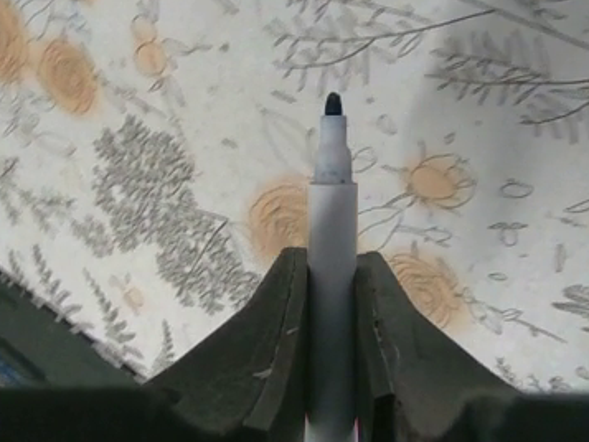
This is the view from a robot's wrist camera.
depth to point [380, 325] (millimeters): 101
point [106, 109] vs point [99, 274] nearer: point [106, 109]
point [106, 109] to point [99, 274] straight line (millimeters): 75
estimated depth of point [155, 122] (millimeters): 247
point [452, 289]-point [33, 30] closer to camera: point [452, 289]
